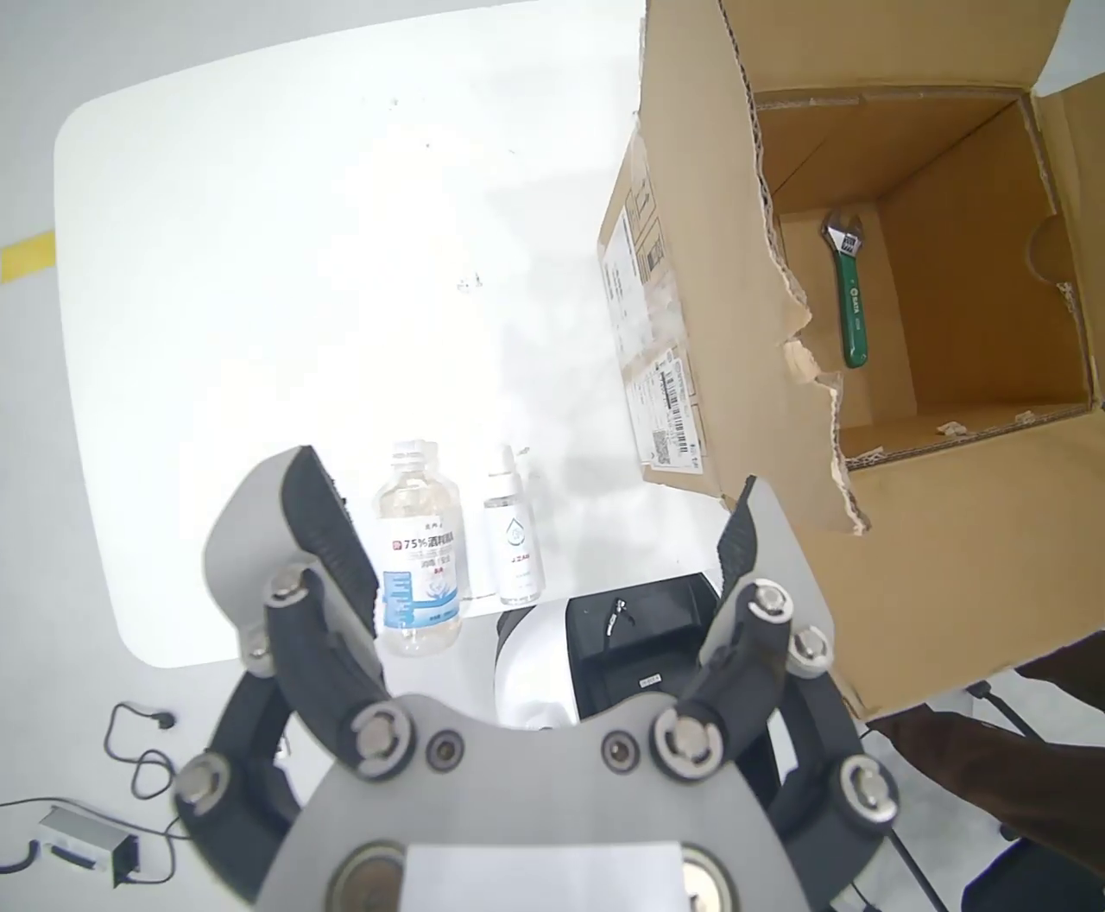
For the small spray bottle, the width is 1.6 inches.
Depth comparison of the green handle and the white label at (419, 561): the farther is the green handle.
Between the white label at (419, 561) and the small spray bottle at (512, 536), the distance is 3.1 inches.
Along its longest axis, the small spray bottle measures 5.7 inches.
